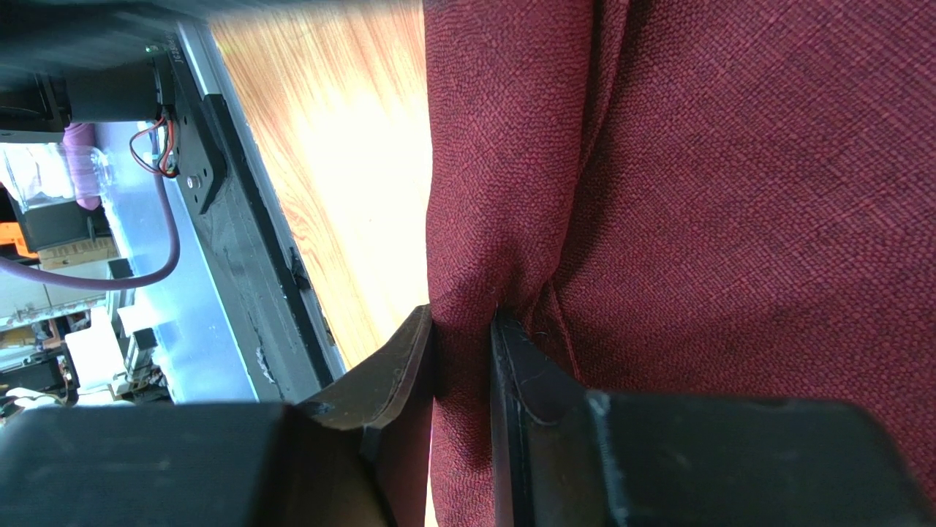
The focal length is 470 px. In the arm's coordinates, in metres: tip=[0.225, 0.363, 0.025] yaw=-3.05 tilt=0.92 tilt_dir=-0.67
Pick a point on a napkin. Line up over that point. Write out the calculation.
Napkin: pixel (714, 219)
Going straight down, the gripper lands at: (488, 304)
Error right in the image ≈ 0.067 m
Error up in the image ≈ 0.038 m
Image right, in the arm's axes = (cos(yaw), sin(yaw)) = (cos(-3.05), sin(-3.05)) = (-0.996, -0.091)
Image up, in the arm's axes = (-sin(yaw), cos(yaw)) = (0.091, -0.996)
Move = error right · image right + error up · image up = 0.067 · (-0.996, -0.091) + 0.038 · (0.091, -0.996) = (-0.063, -0.044) m
Target = tip + move = (0.225, 0.363) + (-0.063, -0.044) = (0.162, 0.319) m
Length of the move = √((-0.063)² + (-0.044)²) = 0.077 m
Lined up before moving (within 0.02 m)? 0.077 ≥ 0.02, so no
